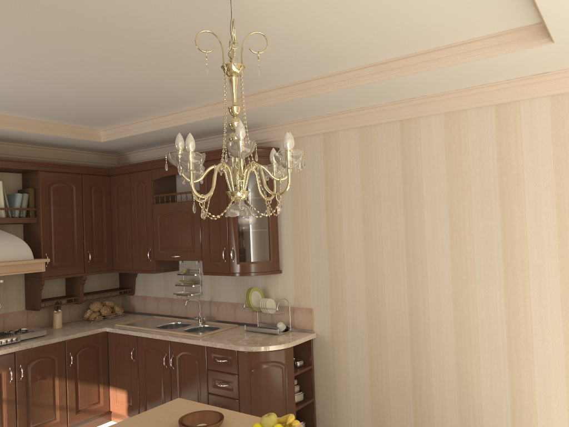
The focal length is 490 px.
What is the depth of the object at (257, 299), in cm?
401.4
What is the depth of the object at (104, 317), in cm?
482.5
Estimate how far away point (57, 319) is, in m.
4.47
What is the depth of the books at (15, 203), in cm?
423.9
